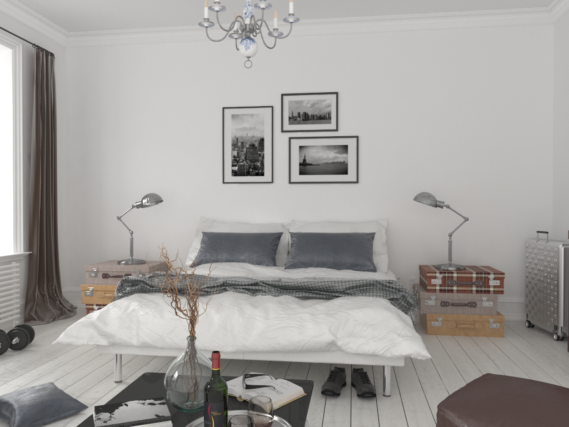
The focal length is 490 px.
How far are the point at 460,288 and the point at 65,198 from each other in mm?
4231

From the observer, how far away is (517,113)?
4844mm

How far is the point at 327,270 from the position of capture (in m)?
4.40

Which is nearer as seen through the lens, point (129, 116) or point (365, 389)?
point (365, 389)

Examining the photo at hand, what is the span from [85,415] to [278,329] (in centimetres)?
112

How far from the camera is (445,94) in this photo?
4936 mm

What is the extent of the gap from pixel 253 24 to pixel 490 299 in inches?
118

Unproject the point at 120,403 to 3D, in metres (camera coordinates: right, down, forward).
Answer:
(-0.63, 0.73, 1.89)

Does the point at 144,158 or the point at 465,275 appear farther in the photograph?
the point at 144,158

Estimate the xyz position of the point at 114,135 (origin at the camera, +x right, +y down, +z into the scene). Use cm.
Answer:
(-188, -85, 543)

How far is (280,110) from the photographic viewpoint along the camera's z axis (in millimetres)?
5170

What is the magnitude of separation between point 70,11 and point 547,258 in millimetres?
4978

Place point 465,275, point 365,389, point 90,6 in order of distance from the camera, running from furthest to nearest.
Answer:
point 90,6, point 465,275, point 365,389

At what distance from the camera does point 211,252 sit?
4.60 meters

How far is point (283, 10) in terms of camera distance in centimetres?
480

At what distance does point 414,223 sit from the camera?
4.99 m

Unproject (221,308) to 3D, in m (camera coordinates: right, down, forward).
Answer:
(-0.38, 0.57, 2.99)

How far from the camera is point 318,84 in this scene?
5.11 meters

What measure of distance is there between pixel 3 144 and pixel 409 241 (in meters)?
4.07

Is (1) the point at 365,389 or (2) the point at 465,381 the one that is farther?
(2) the point at 465,381

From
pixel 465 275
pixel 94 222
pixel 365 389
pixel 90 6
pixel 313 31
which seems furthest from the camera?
pixel 94 222

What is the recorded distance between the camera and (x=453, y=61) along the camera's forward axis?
492 centimetres

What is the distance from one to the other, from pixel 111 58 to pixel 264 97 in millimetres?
1773
